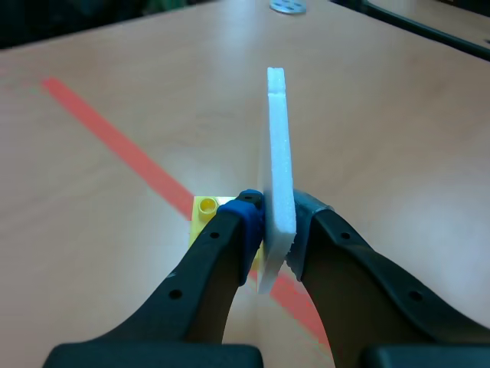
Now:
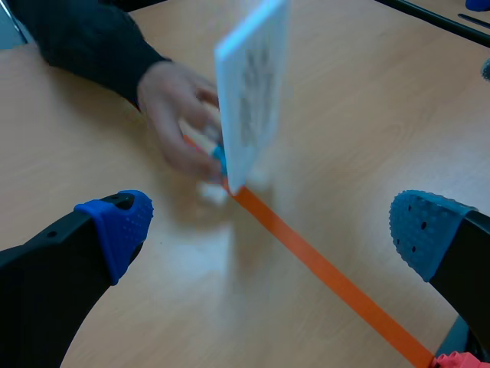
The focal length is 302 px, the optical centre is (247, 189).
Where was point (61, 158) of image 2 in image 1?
out of view
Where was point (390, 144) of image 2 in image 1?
[480, 206]
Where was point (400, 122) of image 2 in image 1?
[479, 173]
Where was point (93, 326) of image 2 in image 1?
out of view
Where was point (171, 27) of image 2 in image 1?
[164, 50]
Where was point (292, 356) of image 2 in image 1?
out of view
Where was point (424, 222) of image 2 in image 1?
on the gripper
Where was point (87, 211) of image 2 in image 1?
on the gripper
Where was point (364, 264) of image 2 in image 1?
out of view
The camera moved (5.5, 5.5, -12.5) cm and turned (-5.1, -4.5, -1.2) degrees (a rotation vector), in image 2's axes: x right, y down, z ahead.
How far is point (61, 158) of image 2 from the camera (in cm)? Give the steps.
In image 1: out of view, so can't triangulate
Depth ≈ 34.7 cm
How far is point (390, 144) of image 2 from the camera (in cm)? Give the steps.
In image 1: (480, 206)
Lens distortion: small
With the camera's turn undone = (480, 206) rotated by (5.1, 4.5, 1.2) degrees = (520, 185)
Parallax in x = 520 − 390 = 130 px
Pixels from centre = 520 − 247 = 273 px
Depth = (focal length × move right − pixels from centre × move ahead) ÷ parallax = (302 × 5.5 − 273 × (-12.5)) ÷ 130 = (1661 − (-3412.5)) ÷ 130 = 5073.5 ÷ 130 = 39.0 cm
